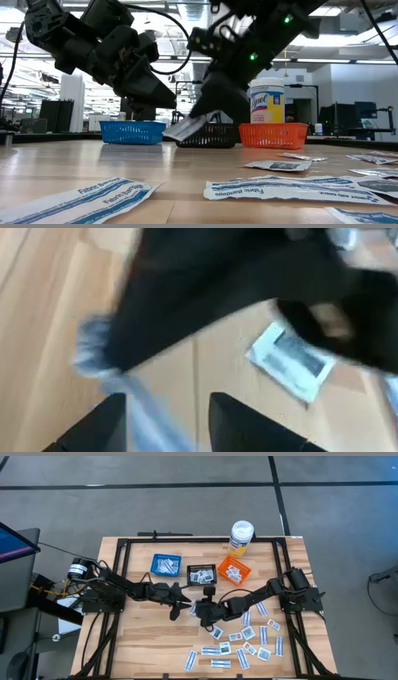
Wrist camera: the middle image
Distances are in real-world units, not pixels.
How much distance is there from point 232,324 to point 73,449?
0.22 m

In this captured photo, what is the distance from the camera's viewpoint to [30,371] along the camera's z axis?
18.8cm

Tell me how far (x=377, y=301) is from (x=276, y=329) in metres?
0.14

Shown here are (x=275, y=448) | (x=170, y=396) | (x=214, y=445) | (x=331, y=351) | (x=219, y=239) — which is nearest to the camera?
(x=275, y=448)

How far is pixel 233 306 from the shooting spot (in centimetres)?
13.6

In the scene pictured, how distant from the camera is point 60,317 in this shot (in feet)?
0.72

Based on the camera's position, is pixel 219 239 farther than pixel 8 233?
No

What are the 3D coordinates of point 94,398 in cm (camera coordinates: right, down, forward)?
(-5.4, 3.0, 19.5)

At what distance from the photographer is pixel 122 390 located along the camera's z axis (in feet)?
0.44

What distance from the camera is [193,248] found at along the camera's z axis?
0.12 metres

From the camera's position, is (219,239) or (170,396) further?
(170,396)

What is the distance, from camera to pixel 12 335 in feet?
0.65

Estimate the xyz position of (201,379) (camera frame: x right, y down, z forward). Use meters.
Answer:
(0.000, 0.024, 0.236)

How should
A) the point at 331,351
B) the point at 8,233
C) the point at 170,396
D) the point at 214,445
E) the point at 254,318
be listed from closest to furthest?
the point at 214,445 → the point at 331,351 → the point at 170,396 → the point at 8,233 → the point at 254,318

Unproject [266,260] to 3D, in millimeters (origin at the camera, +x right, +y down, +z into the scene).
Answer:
(21, -26, 129)

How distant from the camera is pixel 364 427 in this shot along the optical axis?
0.27 meters

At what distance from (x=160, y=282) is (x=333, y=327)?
90mm

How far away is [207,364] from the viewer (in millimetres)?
246

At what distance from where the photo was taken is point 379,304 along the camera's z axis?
0.16 m

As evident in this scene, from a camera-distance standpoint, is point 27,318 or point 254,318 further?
point 254,318

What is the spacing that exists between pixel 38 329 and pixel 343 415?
0.656ft

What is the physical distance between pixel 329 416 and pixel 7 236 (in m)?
0.24

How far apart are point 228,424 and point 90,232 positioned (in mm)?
236
